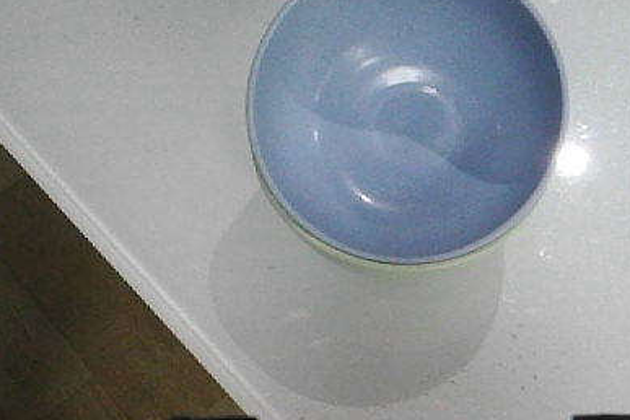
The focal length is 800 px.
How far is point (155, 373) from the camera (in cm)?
109.0
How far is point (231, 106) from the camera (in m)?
0.420
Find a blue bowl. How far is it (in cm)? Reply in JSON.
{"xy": [407, 101], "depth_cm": 39.0}
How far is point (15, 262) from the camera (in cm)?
115.0
